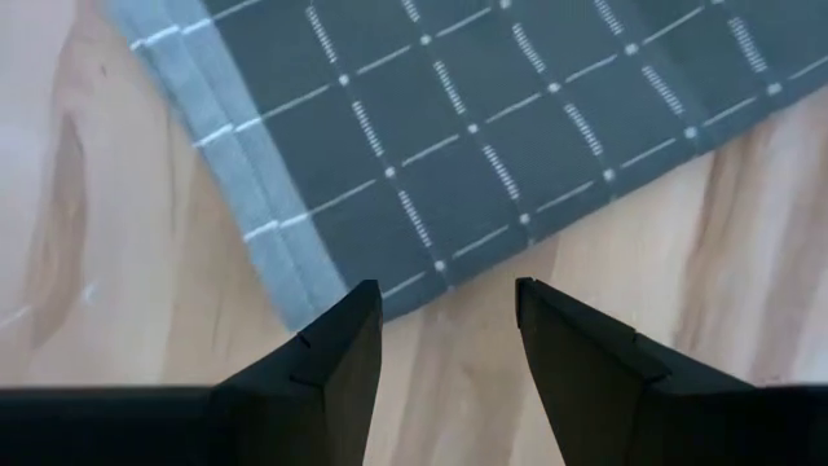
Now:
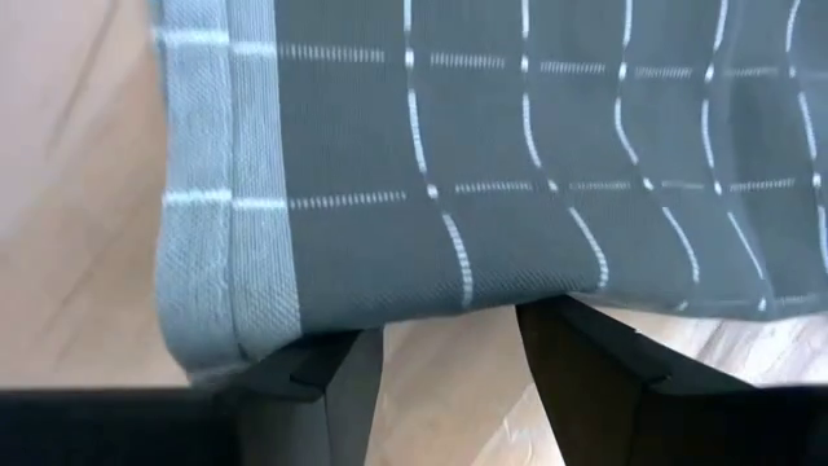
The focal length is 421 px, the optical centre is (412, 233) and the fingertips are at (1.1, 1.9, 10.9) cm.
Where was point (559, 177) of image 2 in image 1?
[478, 118]
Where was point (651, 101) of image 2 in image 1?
[540, 10]
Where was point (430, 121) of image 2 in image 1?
[374, 111]
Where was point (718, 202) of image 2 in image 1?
[632, 62]
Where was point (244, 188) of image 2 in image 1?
[282, 214]
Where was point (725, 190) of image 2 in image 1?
[640, 47]
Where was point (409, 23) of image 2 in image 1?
[333, 56]
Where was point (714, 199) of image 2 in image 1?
[628, 62]
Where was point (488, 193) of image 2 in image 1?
[427, 156]
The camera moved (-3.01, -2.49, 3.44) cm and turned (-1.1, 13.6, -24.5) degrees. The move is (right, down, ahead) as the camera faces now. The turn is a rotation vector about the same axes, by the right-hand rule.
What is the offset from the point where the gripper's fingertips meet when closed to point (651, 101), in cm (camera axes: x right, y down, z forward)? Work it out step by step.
In image 1: (540, 10)
Lens distortion: small
With the camera's turn undone = (540, 10) rotated by (1.1, -13.6, 24.5) degrees = (517, 64)
Disparity in x = 517 − 651 = -134 px
Pixels from centre = 517 − 412 = 105 px
Depth = (focal length × move right − pixels from centre × move ahead) / disparity = (421 × (-3.01) − 105 × 3.44) / (-134) = (-1267.21 − 361.2) / (-134) = -1628.41 / (-134) = 12.2 cm
Right of the camera = (x − centre x) × depth / focal length = (651 − 412) × 12.2 / 421 = 6.9 cm
Down from the camera = (y − centre y) × depth / focal length = (101 − 233) × 12.2 / 421 = -3.8 cm
Offset = (right, down, depth) − fingertips = (6.9, -3.8, 12.2) − (1.1, 1.9, 10.9) = (5.8, -5.7, 1.3) cm
Between the fingers? no
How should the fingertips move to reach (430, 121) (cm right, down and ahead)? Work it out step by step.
In image 1: (374, 111)
Lens distortion: small
With the camera's turn undone = (374, 111) rotated by (1.1, -13.6, 24.5) degrees = (331, 71)
Disparity in x = 331 − 430 = -99 px
Pixels from centre = 331 − 412 = -81 px
Depth = (focal length × move right − pixels from centre × move ahead) / disparity = (421 × (-3.01) − (-81) × 3.44) / (-99) = (-1267.21 − (-278.64)) / (-99) = -988.57 / (-99) = 10.0 cm
Right of the camera = (x − centre x) × depth / focal length = (430 − 412) × 10.0 / 421 = 0.4 cm
Down from the camera = (y − centre y) × depth / focal length = (121 − 233) × 10.0 / 421 = -2.7 cm
Offset = (right, down, depth) − fingertips = (0.4, -2.7, 10.0) − (1.1, 1.9, 10.9) = (-0.7, -4.6, -0.9) cm
Between the fingers? no
